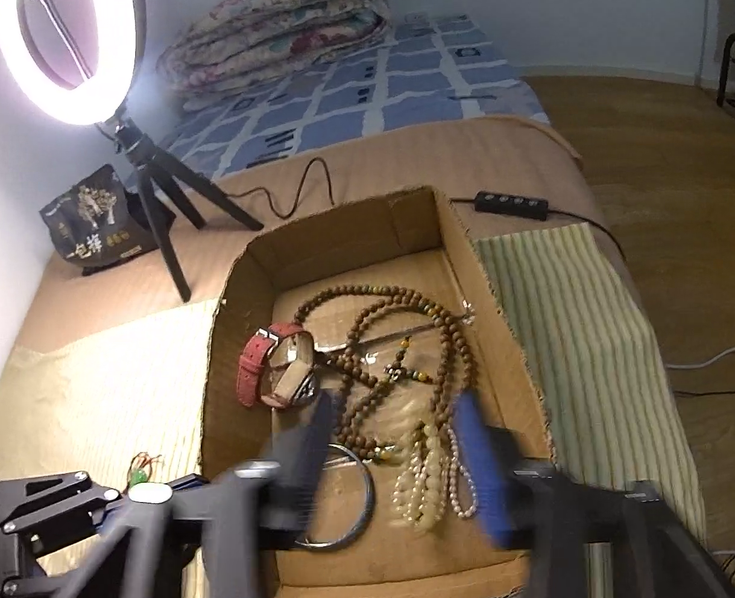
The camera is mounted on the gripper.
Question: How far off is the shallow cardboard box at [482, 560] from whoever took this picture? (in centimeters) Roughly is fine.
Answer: 16 centimeters or so.

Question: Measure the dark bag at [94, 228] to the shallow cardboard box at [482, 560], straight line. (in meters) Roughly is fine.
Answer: The distance is about 0.61 meters.

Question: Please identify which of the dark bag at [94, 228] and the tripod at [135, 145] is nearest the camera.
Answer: The nearer one is the tripod.

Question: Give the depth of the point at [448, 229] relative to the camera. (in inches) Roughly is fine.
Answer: Around 10 inches.

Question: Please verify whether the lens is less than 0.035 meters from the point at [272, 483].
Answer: No.

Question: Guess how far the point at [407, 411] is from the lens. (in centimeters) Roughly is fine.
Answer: About 23 centimeters from the camera.

